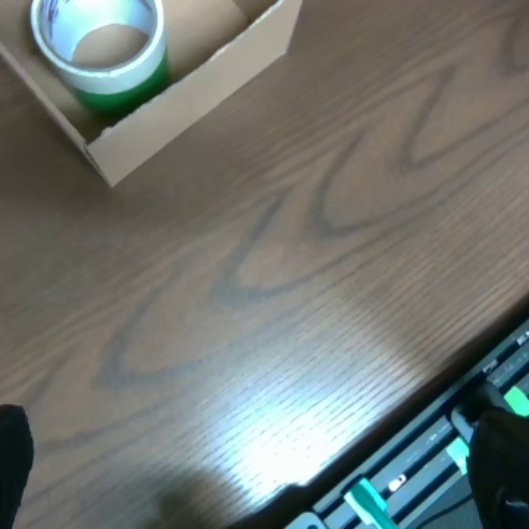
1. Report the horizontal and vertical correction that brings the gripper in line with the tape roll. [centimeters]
9.4 cm to the left, 3.6 cm up
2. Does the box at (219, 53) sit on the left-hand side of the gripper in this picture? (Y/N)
Y
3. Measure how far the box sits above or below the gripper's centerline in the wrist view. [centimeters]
6.0 cm up
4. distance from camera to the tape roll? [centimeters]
33.8 cm
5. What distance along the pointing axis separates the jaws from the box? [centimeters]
27.1 cm
